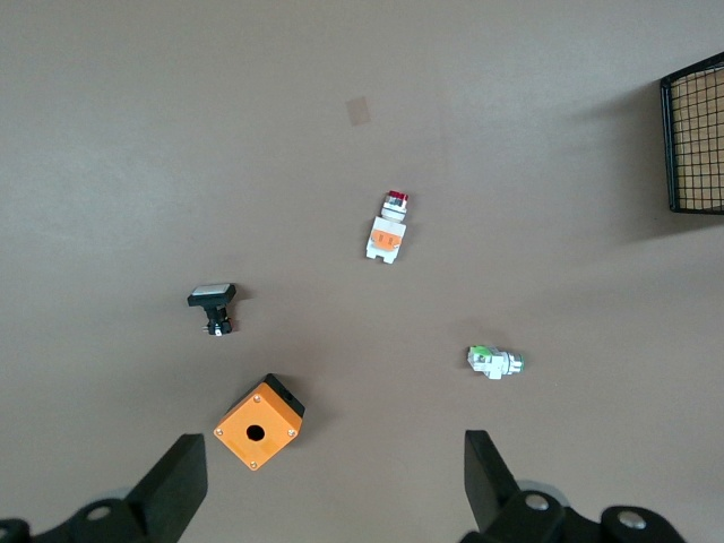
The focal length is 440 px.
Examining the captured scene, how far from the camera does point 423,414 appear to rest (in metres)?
0.58

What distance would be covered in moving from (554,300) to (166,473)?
1.696 feet

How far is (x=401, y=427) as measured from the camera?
0.58 m

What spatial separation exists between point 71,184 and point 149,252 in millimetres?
122

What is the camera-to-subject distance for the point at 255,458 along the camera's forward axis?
1.716 ft

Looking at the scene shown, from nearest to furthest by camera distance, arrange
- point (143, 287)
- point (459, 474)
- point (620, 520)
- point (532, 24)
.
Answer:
point (620, 520) → point (532, 24) → point (143, 287) → point (459, 474)

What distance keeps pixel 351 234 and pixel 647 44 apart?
0.40 metres

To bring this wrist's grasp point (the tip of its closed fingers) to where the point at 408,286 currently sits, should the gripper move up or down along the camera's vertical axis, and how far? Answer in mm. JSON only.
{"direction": "up", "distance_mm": 49}

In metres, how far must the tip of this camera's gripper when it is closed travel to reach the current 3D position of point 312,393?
0.42

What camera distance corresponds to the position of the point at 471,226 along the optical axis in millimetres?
532

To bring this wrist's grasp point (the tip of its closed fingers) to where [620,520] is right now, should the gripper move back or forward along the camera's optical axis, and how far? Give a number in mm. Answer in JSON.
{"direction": "back", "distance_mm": 68}

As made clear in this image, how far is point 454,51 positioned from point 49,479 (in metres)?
0.77

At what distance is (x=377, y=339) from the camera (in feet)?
1.84

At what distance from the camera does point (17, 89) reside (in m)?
0.51

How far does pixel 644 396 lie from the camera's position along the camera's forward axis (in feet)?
1.87

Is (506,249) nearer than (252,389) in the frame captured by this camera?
Yes

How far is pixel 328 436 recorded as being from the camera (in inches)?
23.08

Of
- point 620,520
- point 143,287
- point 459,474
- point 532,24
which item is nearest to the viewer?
point 620,520

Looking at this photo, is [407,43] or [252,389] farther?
[252,389]

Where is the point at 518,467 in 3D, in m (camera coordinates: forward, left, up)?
(0.590, -0.208, -0.259)

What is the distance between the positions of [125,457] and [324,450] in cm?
27.4

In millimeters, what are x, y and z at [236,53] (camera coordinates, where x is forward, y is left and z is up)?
(500, 148, 256)

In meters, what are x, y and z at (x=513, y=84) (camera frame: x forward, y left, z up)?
(0.502, -0.170, 0.221)

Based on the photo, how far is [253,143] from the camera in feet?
1.70

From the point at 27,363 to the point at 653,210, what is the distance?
2.682 feet

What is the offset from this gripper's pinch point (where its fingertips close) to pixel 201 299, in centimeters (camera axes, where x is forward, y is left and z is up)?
(35.5, 18.4, 3.5)

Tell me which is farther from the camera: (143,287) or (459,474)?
(459,474)
